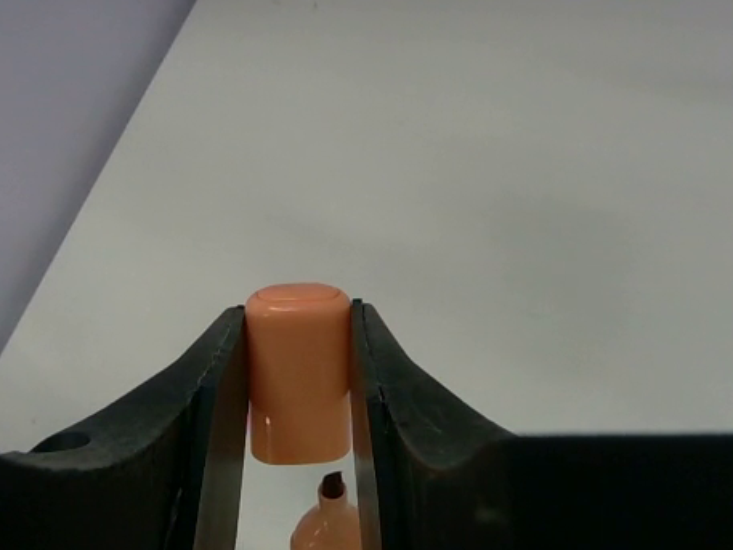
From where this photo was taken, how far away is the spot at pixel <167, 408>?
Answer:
It's 8.7 cm away.
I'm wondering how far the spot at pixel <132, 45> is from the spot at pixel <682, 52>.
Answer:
roughly 52.2 cm
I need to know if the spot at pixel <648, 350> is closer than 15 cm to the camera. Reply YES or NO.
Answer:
NO.
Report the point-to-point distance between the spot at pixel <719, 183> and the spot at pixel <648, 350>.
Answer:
It comes to 8.9 cm.
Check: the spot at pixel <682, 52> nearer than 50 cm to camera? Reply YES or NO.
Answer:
YES.
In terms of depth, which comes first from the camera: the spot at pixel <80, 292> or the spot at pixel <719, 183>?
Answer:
The spot at pixel <719, 183> is nearer.
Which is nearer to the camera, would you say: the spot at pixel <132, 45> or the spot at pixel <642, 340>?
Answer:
Looks like the spot at pixel <642, 340>.
